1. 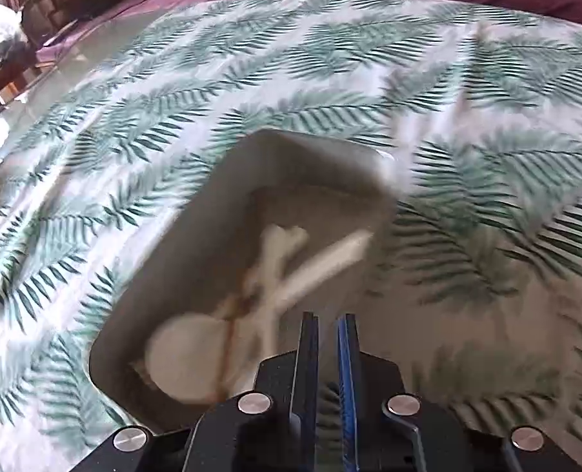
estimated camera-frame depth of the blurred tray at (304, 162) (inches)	11
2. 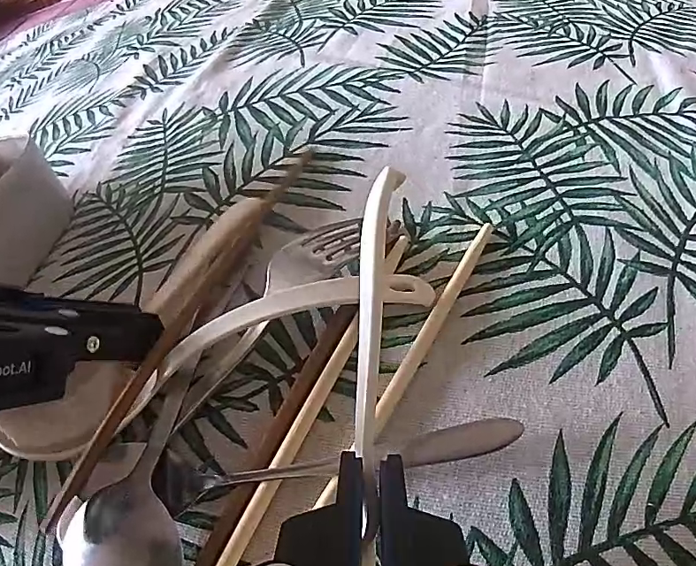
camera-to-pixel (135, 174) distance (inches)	12
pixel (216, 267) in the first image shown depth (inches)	11
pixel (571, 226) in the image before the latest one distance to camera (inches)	9
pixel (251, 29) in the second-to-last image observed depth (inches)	21
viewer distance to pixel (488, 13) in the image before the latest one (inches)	18
